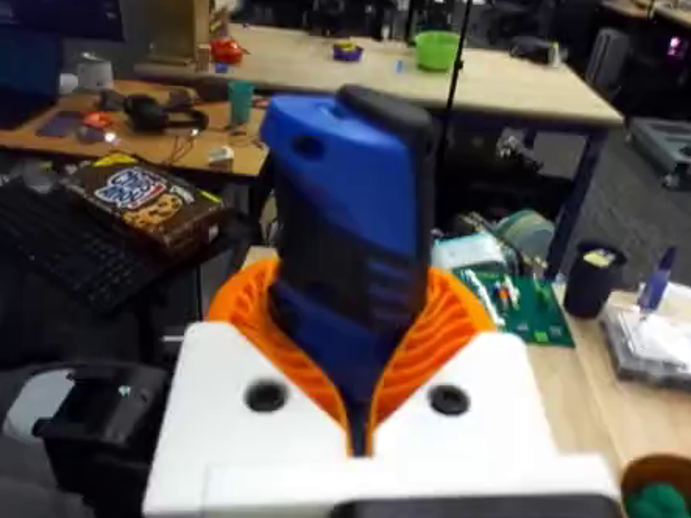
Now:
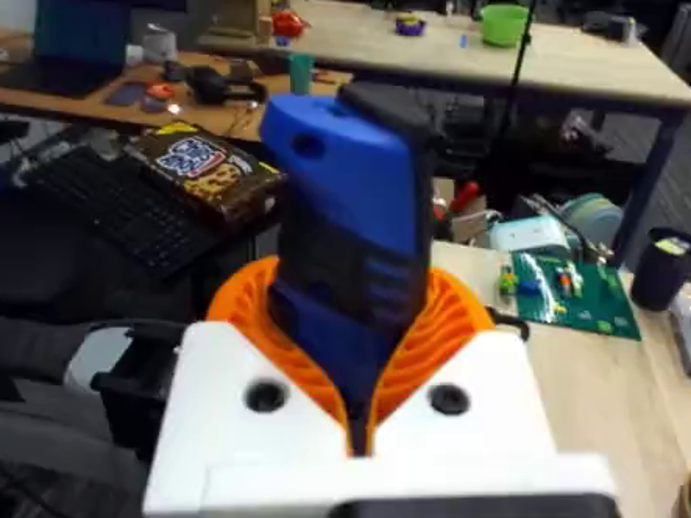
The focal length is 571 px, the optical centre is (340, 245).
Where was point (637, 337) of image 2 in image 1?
[571, 345]
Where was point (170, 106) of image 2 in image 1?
[108, 136]
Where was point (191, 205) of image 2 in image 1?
[132, 236]
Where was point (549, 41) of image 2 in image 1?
[480, 65]
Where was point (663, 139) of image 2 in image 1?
[589, 155]
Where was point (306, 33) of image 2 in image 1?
[245, 60]
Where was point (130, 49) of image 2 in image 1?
[63, 78]
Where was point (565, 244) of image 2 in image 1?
[501, 259]
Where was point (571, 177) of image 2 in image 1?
[507, 193]
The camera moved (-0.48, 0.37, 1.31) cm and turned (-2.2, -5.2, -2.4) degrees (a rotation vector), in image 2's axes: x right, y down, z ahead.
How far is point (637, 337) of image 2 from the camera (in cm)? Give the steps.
In image 1: (571, 345)
Lens distortion: small
With the camera's turn undone = (571, 345) rotated by (2.2, 5.2, 2.4) degrees = (628, 337)
Parallax in x = 628 − 637 = -9 px, too small to triangulate
Depth by eye ≈ 76.0 cm
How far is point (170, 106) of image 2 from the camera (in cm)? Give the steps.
In image 1: (108, 136)
Lens distortion: small
With the camera's turn undone = (108, 136) rotated by (2.2, 5.2, 2.4) degrees = (170, 109)
Parallax in y = 109 − 106 = 3 px, too small to triangulate
Depth by eye ≈ 156.0 cm
